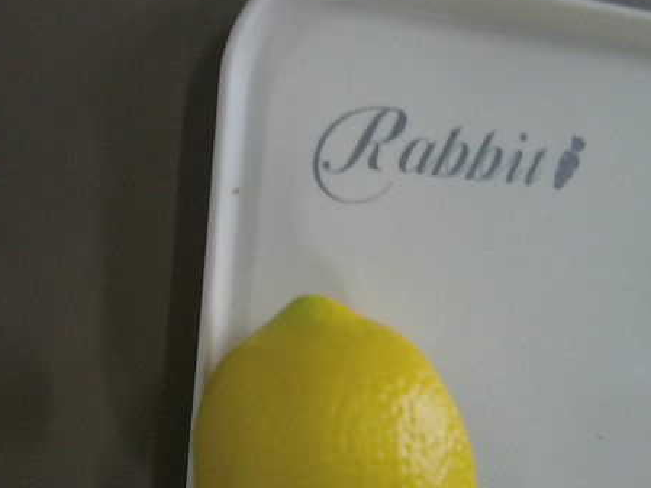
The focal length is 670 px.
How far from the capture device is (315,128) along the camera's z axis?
0.16 metres

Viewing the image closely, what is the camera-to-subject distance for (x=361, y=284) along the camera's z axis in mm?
164

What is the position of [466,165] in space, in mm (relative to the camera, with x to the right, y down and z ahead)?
(36, -20, 173)

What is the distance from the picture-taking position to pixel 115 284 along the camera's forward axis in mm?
155

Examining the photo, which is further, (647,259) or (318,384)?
(647,259)

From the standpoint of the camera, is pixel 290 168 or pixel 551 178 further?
pixel 551 178

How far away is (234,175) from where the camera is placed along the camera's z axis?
155 millimetres

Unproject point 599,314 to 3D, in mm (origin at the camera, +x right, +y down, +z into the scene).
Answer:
(77, 20, 193)

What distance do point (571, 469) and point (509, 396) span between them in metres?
0.03

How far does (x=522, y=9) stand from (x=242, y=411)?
0.12 m

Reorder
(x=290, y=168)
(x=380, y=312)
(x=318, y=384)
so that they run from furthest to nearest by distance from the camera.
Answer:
(x=380, y=312) > (x=290, y=168) > (x=318, y=384)

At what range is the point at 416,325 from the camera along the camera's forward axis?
0.558ft

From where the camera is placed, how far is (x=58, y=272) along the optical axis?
0.496 feet

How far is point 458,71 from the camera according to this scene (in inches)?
6.73

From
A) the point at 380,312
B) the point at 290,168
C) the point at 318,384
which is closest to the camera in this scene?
the point at 318,384

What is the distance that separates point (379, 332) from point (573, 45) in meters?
0.10

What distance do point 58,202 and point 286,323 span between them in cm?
6.0

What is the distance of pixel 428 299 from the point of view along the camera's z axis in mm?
171

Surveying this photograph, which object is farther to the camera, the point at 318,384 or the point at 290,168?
the point at 290,168

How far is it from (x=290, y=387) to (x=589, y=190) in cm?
11.2

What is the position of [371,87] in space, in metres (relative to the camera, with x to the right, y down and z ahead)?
(0.011, -0.038, 0.164)

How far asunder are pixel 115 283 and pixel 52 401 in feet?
0.10

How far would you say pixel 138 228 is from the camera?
155mm
